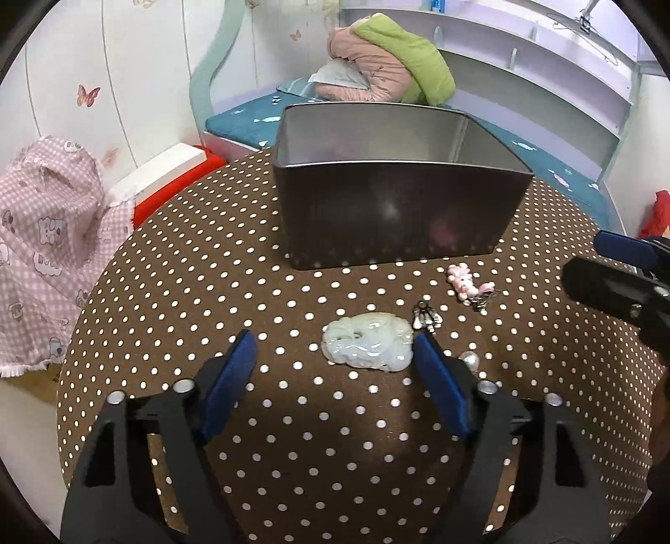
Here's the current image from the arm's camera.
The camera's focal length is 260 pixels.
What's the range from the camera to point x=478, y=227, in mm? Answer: Around 137 millimetres.
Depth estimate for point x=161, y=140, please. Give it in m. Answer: Around 0.948 metres.
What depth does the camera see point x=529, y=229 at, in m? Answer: Around 0.177 metres.
